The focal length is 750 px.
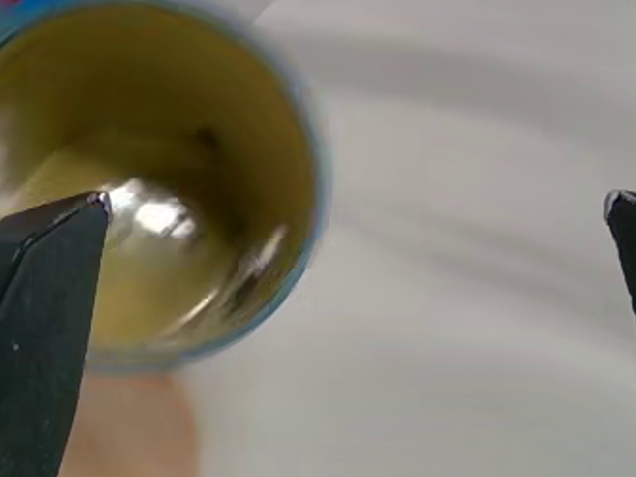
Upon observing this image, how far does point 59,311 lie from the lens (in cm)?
8.3

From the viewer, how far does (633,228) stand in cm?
10.1

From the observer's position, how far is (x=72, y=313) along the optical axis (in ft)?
0.287

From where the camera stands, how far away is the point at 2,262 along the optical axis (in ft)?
0.241

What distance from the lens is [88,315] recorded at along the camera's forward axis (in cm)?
9.4

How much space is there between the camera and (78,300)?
0.090 metres
